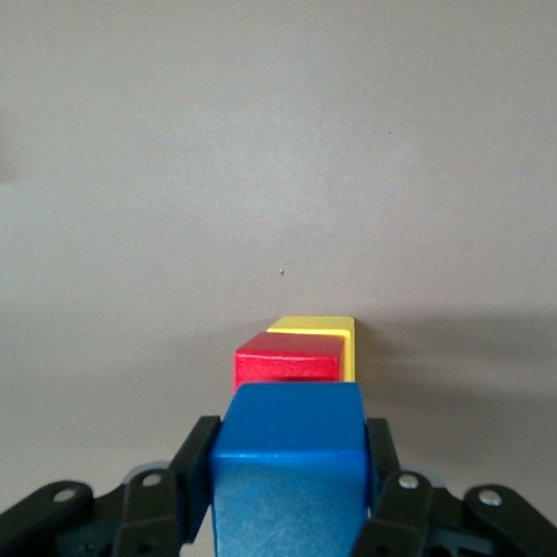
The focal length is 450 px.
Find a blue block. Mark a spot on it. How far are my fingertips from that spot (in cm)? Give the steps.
Where the fingertips would meet: at (295, 443), depth ≈ 16.4 cm
Blue block: at (290, 455), depth ≈ 13.0 cm
Forward = object depth − fingertip depth = 13.0 − 16.4 = -3.4 cm
Right of the fingertips ≈ 0.1 cm
Down from the fingertips ≈ -0.9 cm
Total distance = √(forward² + right² + down²) = √((-3.4)² + 0.1² + (-0.9)²) = 3.5 cm
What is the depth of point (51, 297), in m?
0.320
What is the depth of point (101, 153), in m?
0.307
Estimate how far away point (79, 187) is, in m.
0.311
